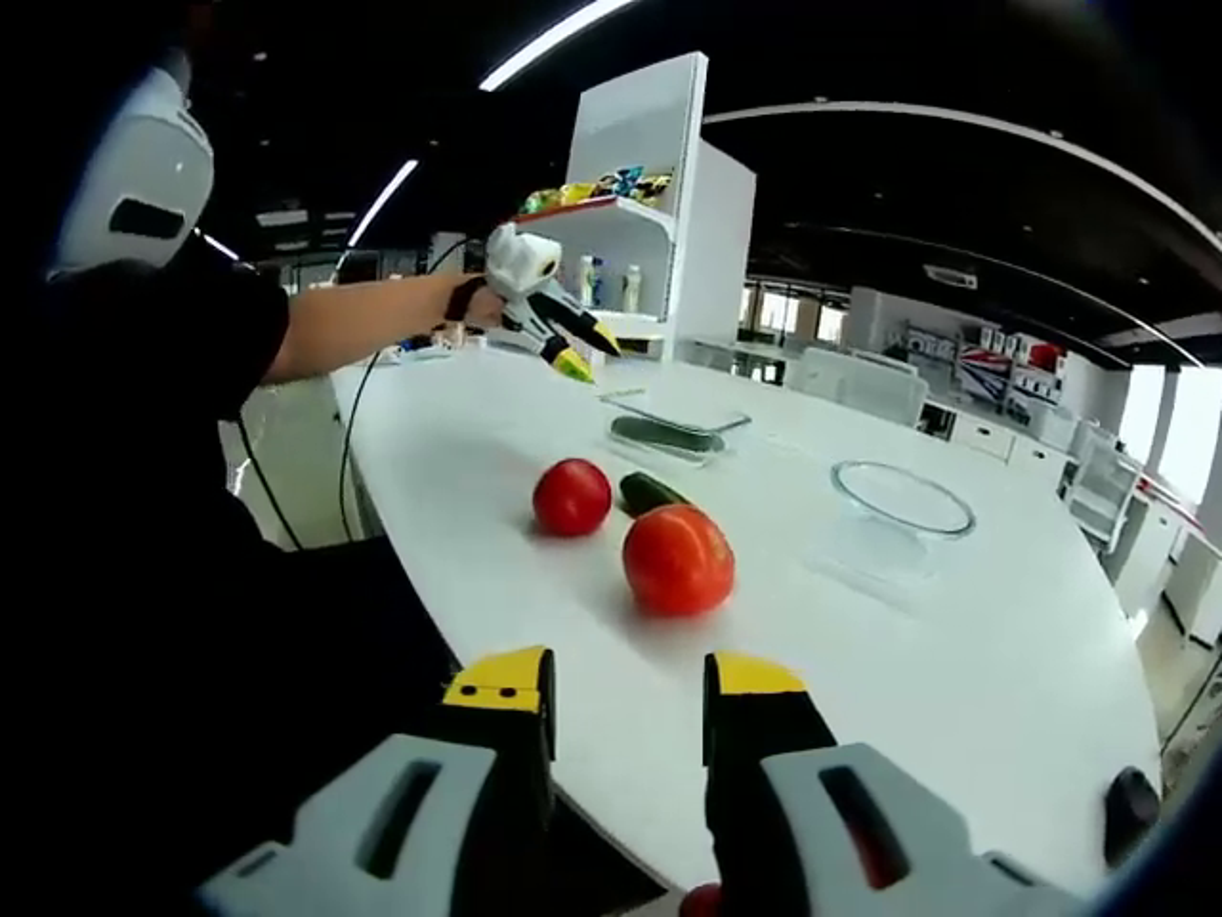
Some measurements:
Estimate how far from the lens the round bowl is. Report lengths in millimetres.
409

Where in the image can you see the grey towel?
Not in frame

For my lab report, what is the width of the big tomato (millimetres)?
72

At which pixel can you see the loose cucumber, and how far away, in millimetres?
column 650, row 491, 386 millimetres

